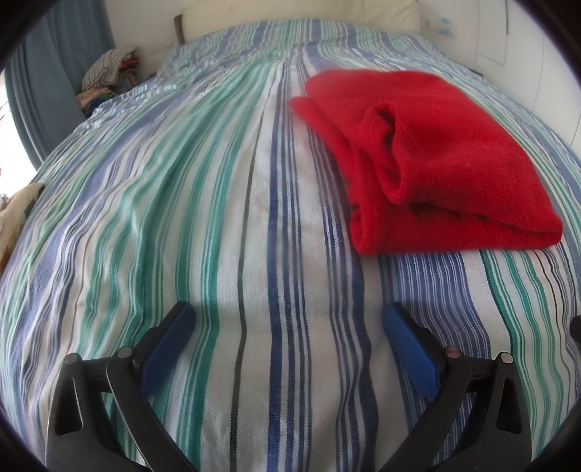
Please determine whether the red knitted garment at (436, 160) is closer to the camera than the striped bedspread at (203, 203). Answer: yes
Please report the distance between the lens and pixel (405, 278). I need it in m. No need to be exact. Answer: 0.09 metres
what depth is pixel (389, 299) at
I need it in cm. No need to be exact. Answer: 9 centimetres
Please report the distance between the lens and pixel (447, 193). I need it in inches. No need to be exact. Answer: 3 inches
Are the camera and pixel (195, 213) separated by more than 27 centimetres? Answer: no
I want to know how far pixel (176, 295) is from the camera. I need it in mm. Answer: 91 millimetres
